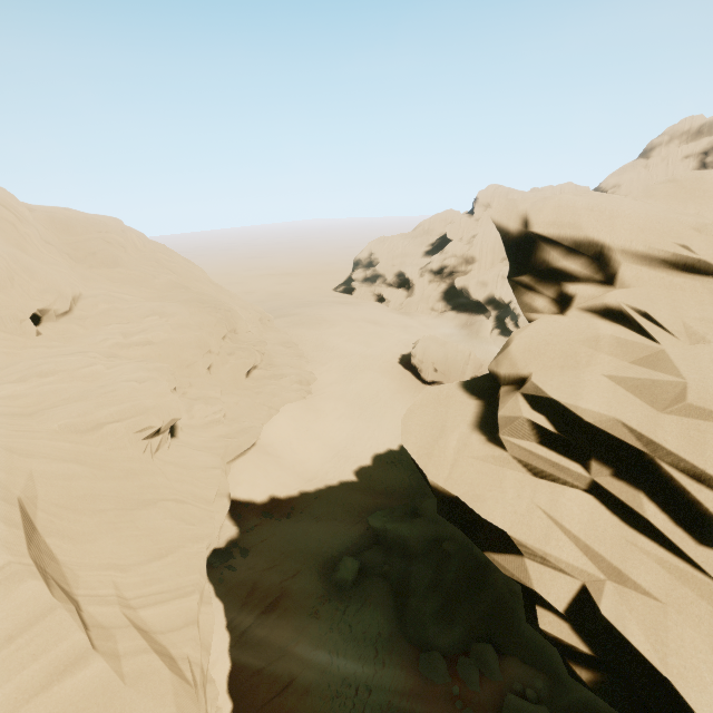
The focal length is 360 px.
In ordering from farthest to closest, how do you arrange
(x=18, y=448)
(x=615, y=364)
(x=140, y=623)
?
(x=18, y=448), (x=140, y=623), (x=615, y=364)

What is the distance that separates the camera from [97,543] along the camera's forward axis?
39.1 feet

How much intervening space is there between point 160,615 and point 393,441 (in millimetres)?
27299

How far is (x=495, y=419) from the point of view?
558cm

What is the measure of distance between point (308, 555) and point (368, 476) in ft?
35.9

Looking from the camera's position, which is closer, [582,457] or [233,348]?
[582,457]

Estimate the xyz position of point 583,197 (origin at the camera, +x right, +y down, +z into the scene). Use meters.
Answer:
(4.07, -2.85, 6.39)

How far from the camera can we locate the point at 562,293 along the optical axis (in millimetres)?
6453

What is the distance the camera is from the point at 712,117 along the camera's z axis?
78625 mm

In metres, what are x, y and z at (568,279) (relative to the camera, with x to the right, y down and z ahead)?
(3.79, -1.38, 6.37)

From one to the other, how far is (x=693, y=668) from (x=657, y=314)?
406 centimetres

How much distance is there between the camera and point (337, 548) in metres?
22.2

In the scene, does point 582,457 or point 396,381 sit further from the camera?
point 396,381

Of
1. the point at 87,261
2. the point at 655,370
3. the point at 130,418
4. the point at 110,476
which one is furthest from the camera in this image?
the point at 87,261

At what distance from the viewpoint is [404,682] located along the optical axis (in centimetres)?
1484

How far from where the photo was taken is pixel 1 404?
14.2 metres

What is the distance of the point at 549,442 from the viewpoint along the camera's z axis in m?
4.85

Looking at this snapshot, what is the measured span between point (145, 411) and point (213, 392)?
10.3 m

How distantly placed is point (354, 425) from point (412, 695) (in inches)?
957

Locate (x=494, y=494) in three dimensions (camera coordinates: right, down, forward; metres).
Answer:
(1.91, 1.91, 4.94)

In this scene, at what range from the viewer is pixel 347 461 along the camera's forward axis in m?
32.8

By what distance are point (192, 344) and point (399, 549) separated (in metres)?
19.9

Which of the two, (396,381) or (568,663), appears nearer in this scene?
(568,663)
